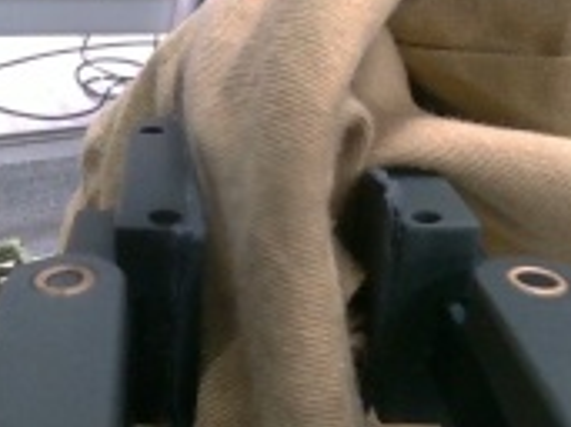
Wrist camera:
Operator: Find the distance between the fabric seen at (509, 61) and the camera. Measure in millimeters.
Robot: 122
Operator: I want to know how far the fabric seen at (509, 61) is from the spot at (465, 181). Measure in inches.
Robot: 1.1
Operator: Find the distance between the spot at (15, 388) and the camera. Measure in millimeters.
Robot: 61
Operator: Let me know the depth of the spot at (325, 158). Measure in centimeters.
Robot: 8.7
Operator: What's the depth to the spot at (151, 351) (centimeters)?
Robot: 8.6
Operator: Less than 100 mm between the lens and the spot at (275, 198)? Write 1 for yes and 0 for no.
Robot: 1
